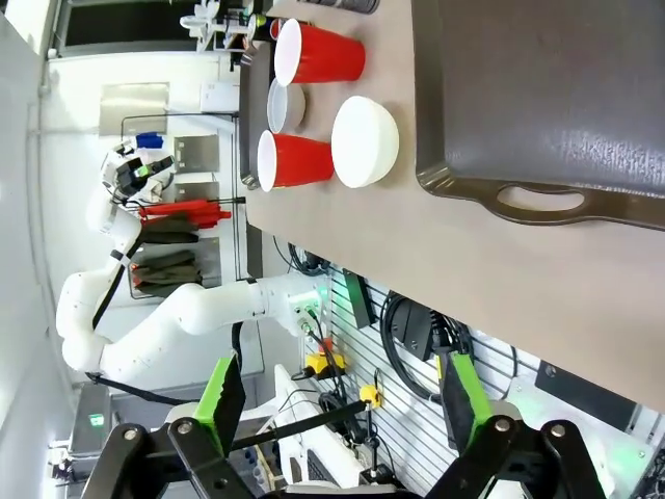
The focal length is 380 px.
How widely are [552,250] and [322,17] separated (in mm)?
558

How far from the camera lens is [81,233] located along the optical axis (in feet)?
12.666

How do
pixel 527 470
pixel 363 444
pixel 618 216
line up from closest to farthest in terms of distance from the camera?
pixel 527 470 → pixel 618 216 → pixel 363 444

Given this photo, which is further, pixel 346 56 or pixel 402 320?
pixel 402 320

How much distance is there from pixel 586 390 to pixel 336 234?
0.443 m

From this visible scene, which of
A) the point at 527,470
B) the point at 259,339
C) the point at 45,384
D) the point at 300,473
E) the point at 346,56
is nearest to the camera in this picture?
the point at 527,470

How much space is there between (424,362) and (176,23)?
487.5 centimetres

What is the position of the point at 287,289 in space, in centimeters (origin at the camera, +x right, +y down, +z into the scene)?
(-13.5, 8.6, 100.5)

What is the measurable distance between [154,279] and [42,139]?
2.281 m

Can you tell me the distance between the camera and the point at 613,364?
22.6cm

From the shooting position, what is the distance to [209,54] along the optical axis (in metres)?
4.007

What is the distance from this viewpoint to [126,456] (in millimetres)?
76

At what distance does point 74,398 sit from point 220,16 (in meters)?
5.016

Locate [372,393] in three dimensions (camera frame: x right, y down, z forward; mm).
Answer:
(80, 310, 823)

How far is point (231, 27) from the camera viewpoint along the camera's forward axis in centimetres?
273.2

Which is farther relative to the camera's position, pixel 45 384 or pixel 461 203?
pixel 45 384

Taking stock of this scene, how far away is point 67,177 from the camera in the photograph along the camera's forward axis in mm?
3625

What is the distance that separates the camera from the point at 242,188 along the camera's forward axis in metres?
4.679

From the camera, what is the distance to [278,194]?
0.871 m

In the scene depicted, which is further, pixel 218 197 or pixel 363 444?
pixel 218 197

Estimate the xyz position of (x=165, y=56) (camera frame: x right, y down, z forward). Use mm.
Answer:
(-2087, -2438, 3807)

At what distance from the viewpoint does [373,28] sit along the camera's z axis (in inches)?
18.01

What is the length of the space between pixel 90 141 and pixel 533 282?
477.6 cm
